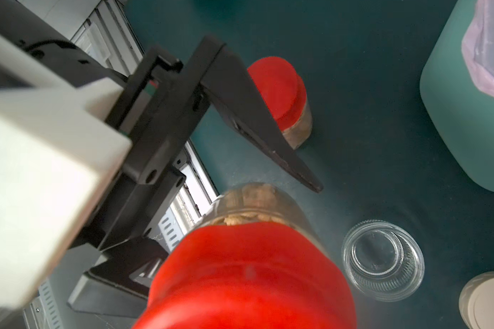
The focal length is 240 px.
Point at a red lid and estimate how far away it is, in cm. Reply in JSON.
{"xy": [277, 80], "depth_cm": 24.5}
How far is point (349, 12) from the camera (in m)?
0.344
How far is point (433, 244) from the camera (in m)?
0.297
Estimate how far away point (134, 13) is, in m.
0.498
